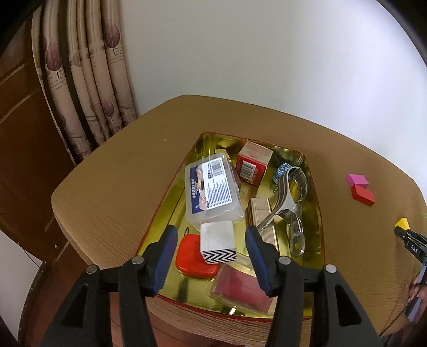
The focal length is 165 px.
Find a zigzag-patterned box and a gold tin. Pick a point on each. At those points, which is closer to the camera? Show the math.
Zigzag-patterned box: pixel (218, 242), depth ≈ 13.3 cm
Gold tin: pixel (312, 211), depth ≈ 17.7 cm
Depths: 13.3 < 17.7
Closer to the camera: zigzag-patterned box
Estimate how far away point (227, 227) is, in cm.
14.1
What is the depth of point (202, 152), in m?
0.267
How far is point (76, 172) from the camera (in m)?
0.284
